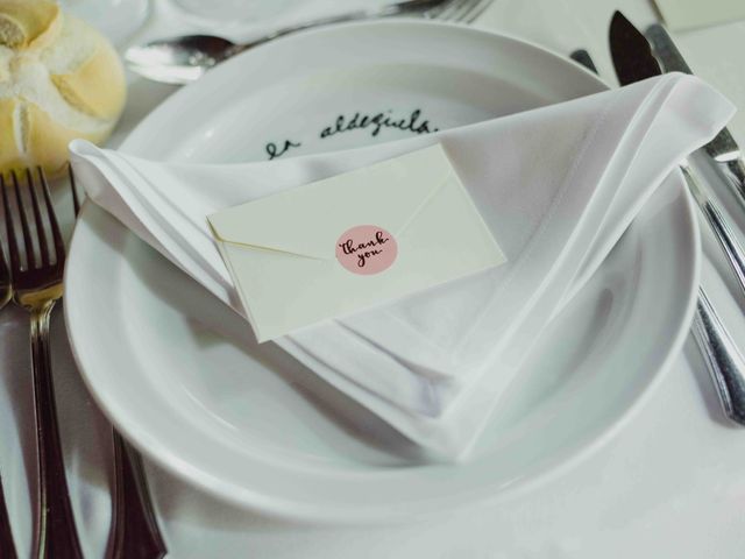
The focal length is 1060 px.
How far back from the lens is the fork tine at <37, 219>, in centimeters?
48.7 centimetres.
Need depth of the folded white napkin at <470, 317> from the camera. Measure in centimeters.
42.2 centimetres.
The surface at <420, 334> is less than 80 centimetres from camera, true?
Yes.
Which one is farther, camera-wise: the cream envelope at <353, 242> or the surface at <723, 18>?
The surface at <723, 18>.
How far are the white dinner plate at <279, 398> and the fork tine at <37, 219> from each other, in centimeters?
15.1 centimetres.
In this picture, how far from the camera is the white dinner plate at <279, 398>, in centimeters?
42.7 centimetres.
